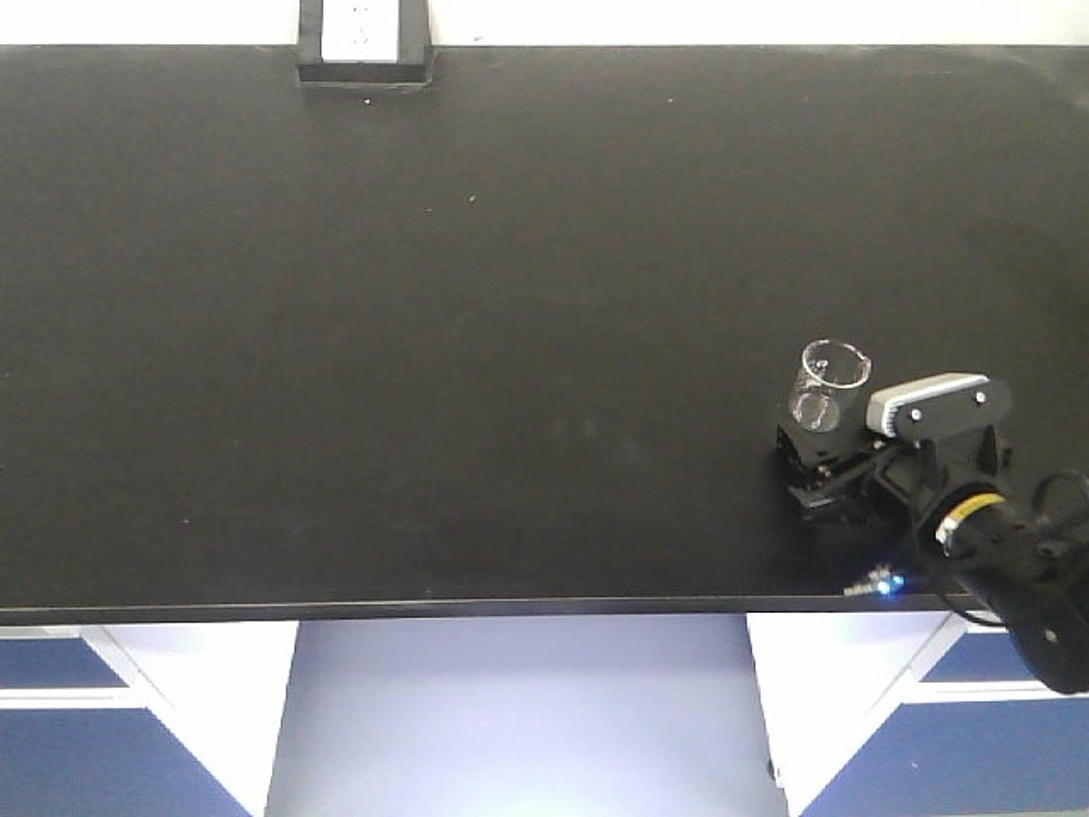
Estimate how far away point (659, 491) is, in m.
0.616
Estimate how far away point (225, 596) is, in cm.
56.3
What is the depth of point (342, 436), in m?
0.644
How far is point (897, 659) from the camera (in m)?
0.780
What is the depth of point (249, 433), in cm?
65.1
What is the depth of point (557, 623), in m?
1.363
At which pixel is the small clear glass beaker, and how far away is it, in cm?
(829, 368), 65.2 cm
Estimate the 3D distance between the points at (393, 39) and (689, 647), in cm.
98.1
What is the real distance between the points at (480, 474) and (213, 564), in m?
0.196
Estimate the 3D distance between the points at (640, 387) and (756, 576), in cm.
18.1
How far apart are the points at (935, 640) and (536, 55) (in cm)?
79.1
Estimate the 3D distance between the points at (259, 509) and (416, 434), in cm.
12.7
